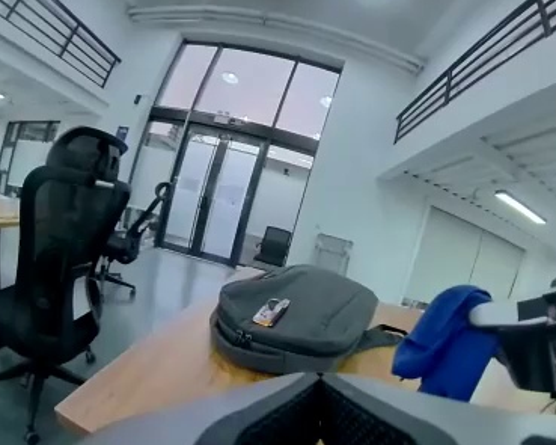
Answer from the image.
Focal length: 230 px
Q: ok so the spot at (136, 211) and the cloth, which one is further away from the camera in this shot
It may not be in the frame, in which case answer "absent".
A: spot at (136, 211)
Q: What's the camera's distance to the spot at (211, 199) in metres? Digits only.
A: 4.48
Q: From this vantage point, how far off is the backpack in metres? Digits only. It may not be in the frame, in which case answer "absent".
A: 0.41
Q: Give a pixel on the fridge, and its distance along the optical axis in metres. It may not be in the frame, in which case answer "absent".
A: absent
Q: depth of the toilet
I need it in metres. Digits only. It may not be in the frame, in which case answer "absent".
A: absent
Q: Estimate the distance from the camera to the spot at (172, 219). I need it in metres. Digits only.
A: 4.52
